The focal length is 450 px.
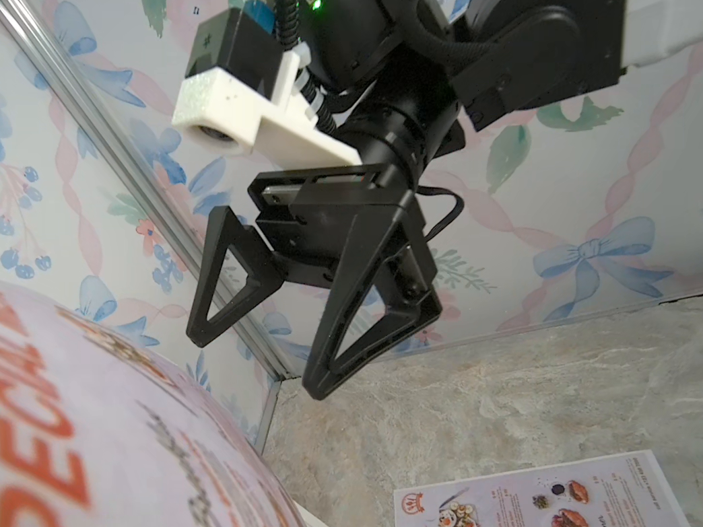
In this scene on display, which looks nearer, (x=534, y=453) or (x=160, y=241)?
(x=534, y=453)

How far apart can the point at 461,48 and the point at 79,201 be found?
22.55 inches

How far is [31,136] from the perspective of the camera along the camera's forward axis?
567mm

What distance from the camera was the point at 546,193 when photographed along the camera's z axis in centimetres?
69.3

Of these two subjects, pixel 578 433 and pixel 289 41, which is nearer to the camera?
pixel 289 41

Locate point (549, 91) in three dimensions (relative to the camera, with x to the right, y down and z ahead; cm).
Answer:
(9.8, -8.1, 27.3)

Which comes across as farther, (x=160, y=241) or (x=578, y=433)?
(x=160, y=241)

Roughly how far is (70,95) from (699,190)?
84.9 cm

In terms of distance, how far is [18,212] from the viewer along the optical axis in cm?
52.1

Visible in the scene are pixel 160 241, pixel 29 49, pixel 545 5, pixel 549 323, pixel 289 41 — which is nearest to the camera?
pixel 289 41

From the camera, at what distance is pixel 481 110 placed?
27.6 cm

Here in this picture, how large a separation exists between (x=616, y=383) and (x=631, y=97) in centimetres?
32.2

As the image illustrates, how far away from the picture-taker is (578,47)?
0.257 m

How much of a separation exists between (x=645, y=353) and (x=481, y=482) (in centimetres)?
26.6

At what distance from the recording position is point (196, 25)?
601 millimetres

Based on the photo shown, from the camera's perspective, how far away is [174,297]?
29.11 inches

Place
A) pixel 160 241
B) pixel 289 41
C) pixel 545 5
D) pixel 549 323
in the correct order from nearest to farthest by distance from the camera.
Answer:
pixel 289 41 → pixel 545 5 → pixel 160 241 → pixel 549 323

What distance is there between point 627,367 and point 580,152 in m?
0.267

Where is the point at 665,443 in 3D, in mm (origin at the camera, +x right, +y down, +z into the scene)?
(346, 195, 567)

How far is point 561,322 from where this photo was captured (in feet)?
2.508

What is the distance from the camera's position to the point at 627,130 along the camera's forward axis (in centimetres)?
63.7

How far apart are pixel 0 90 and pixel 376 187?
23.37 inches

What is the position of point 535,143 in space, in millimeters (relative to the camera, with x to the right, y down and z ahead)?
(223, -136, 654)
